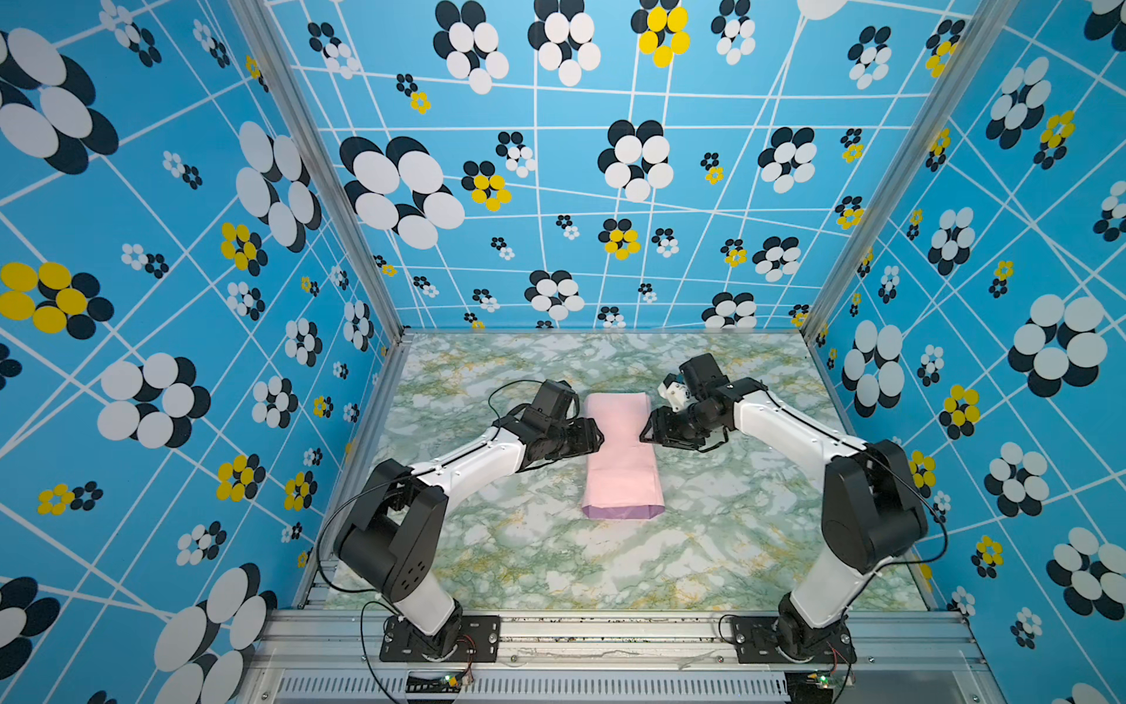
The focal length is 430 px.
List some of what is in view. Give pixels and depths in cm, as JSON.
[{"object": "aluminium front rail frame", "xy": [547, 658], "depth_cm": 74.0}]
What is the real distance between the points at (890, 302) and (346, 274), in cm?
125.1
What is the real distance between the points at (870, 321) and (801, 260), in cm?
21.6
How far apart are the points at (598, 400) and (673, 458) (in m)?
0.21
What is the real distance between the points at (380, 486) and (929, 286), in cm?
103.2
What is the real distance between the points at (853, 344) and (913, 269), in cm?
23.7
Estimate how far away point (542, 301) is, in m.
1.20
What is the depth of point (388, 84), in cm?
80.1
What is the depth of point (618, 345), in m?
1.20
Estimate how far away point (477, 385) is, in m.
1.11
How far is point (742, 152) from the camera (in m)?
0.89
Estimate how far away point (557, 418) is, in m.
0.73
